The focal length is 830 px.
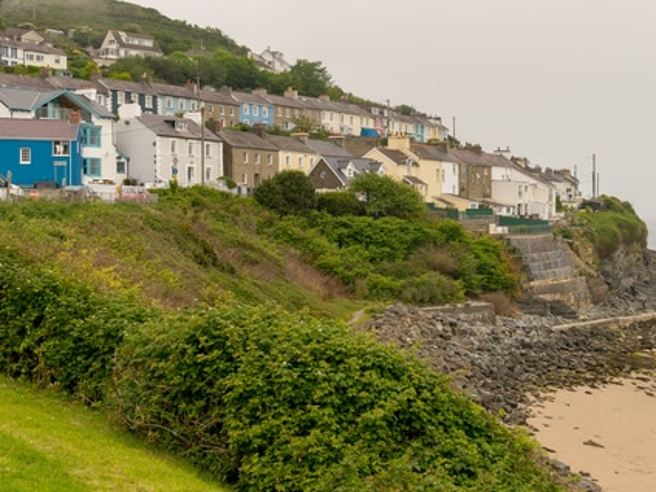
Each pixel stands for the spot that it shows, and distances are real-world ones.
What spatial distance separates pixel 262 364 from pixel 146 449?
5.63 feet

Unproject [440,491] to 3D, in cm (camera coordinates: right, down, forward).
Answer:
(113, 244, 828)

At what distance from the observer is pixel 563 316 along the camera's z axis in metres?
45.9

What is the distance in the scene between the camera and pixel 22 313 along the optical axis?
13.3 m

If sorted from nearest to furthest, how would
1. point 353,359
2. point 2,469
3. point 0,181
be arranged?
point 2,469, point 353,359, point 0,181

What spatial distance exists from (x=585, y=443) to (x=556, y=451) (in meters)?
1.64

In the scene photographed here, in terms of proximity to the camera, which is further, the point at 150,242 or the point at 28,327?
the point at 150,242

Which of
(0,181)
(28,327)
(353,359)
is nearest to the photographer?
(353,359)

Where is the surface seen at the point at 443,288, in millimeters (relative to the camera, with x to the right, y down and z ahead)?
(5922, 2178, 42016)

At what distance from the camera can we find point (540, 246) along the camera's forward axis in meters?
51.6

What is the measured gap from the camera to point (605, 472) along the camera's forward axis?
745 inches

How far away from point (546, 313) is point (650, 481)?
28.2 meters

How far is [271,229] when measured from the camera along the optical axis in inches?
1782

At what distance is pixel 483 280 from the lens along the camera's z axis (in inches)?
1788

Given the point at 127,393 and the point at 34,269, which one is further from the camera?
the point at 34,269

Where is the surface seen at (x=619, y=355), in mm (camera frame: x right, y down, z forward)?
(12889, 4874, 35417)

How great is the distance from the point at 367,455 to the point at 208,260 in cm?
2302

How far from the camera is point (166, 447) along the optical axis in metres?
10.7

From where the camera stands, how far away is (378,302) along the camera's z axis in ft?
127

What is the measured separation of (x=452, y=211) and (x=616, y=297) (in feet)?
42.1

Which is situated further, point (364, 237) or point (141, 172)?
point (141, 172)

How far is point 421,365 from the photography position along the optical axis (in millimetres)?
10928

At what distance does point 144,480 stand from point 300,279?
2964 cm
